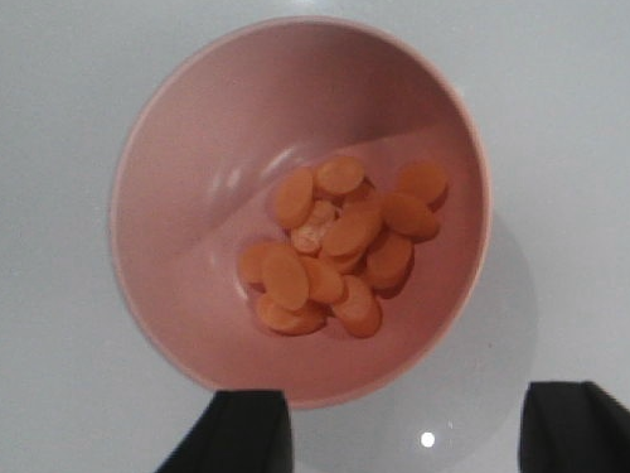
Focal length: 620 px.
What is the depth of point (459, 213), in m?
0.24
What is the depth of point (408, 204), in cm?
25.3
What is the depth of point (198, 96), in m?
0.23
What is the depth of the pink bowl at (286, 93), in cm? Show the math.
Actual span ≈ 13.5 cm
Opposite edges: (117, 169), (484, 250)
Apparent span = sqrt((484 - 117)^2 + (250 - 169)^2) = 376 px
Depth = focal length * actual span / apparent span = 620 * 13.5 / 376 = 22.3 cm
